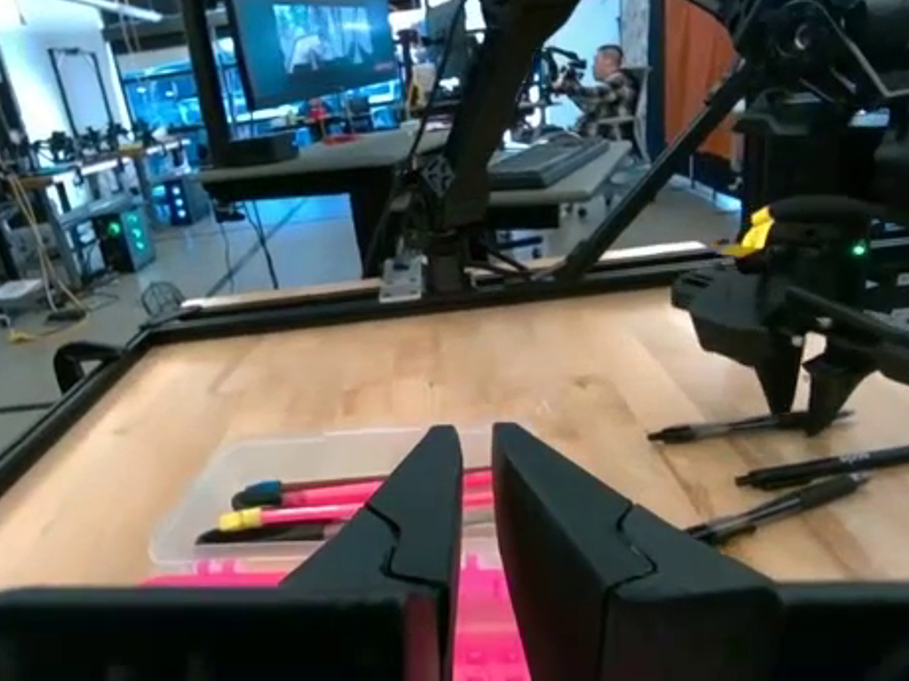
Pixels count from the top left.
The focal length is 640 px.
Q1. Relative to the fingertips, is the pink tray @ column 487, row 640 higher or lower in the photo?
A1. The pink tray @ column 487, row 640 is lower in the photo.

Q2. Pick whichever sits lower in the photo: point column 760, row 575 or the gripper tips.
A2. Point column 760, row 575 is lower in the photo.

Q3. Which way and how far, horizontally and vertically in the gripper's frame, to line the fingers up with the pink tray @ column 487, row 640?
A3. You'd move 26 mm to the right and 184 mm down.

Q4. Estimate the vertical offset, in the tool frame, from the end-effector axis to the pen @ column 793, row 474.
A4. The TCP, moving up or down in the gripper frame to center on the pen @ column 793, row 474, needs to go 157 mm down.

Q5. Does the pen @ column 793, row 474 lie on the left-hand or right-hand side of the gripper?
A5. right

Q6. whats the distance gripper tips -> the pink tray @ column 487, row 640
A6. Approximately 231 mm.

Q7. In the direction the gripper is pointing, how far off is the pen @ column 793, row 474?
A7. 236 mm more.

